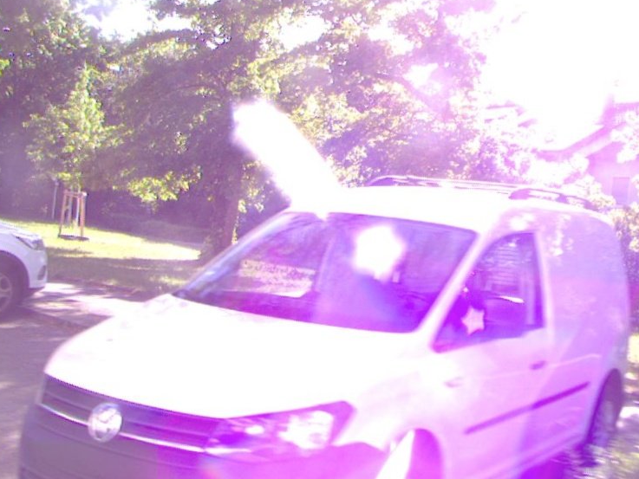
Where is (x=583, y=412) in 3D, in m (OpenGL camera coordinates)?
(1.68, -1.06, -5.21)

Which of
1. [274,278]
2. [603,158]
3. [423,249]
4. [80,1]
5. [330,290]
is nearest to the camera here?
[274,278]

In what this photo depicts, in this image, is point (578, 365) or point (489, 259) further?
point (578, 365)

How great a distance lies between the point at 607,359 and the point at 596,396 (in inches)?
10.6

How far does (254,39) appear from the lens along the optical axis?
2263 cm

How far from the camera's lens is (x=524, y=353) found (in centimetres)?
447

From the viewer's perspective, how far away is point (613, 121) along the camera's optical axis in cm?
3892

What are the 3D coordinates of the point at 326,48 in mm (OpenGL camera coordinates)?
(228, 4008, -19023)

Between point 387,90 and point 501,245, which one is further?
point 387,90

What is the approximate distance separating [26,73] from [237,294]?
5404 centimetres

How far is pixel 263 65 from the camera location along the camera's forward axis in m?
24.2

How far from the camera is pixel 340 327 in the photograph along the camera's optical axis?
3.90 meters

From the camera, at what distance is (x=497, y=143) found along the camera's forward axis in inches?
717

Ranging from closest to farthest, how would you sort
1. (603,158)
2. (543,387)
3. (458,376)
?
(458,376) → (543,387) → (603,158)

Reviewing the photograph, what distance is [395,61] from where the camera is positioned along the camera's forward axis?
16.8m

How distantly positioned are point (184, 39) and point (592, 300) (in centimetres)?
2327

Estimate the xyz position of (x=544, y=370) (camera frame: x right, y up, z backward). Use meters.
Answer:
(1.27, -0.71, -4.67)

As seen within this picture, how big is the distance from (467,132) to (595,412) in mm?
15569

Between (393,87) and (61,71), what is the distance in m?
45.5

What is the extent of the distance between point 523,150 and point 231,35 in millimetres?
9995

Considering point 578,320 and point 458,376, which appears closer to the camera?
point 458,376

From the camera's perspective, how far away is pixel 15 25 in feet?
48.1

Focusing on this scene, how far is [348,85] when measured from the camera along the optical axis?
17961 millimetres
